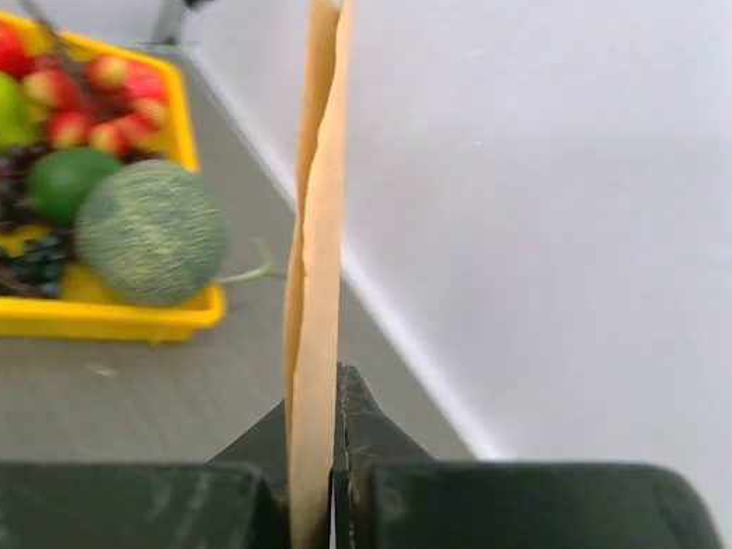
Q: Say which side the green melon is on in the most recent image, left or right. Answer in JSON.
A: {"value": "left"}
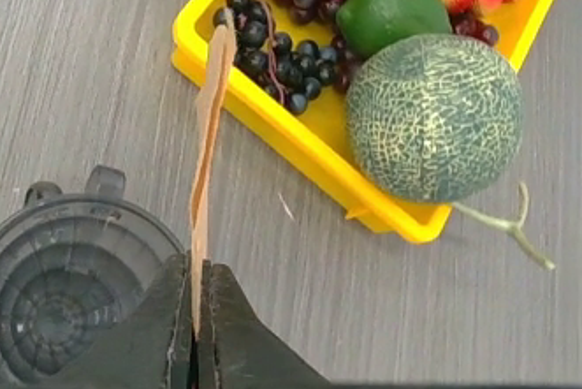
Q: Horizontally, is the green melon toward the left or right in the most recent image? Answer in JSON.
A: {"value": "right"}
